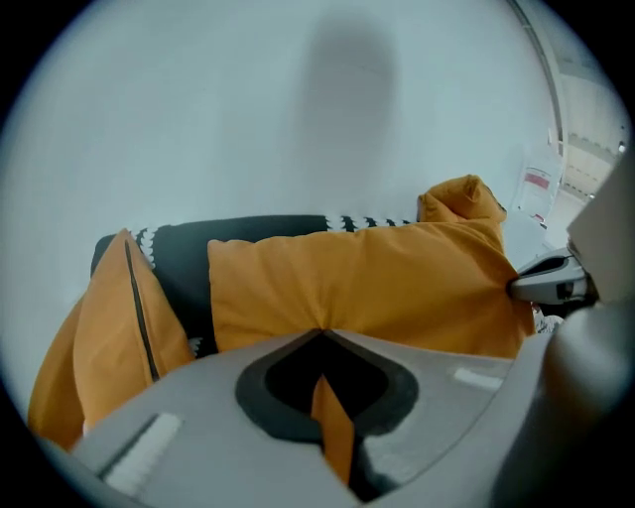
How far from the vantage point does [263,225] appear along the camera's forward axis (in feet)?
1.05

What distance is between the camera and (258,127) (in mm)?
236

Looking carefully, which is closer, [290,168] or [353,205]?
[290,168]

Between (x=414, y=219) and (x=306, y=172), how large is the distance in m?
0.38

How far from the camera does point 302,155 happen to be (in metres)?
0.29

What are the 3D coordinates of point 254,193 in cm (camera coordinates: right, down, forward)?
(-14.7, -13.6, 30.7)

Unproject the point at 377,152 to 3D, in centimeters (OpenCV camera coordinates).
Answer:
(14.2, -25.1, 31.2)

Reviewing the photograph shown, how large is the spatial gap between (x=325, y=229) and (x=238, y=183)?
0.22 metres

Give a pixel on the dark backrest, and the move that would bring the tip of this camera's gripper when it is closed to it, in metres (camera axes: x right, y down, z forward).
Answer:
(243,227), offset (-0.179, -0.113, 0.200)

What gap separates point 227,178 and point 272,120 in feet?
0.50

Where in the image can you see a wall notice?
(535, 184)

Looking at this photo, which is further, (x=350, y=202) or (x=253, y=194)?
(x=350, y=202)

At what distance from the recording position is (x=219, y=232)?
295 mm

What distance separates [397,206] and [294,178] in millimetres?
306

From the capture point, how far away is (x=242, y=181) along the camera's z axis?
28.6 centimetres

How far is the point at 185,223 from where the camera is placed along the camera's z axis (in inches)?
11.06

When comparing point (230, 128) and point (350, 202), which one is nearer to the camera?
point (230, 128)

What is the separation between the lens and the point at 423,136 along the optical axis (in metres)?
0.30

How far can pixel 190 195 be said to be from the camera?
268 millimetres
